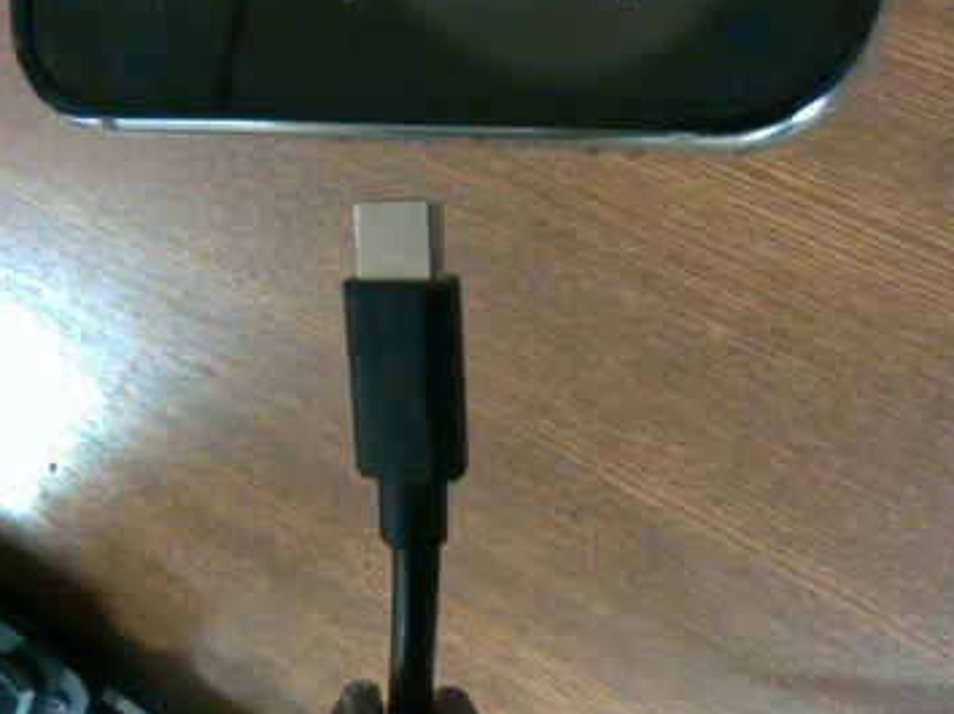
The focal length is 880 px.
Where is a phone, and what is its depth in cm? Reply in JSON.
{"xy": [602, 33], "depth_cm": 6.3}
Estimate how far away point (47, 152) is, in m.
0.346
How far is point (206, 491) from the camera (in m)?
0.330
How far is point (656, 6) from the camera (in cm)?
6.1
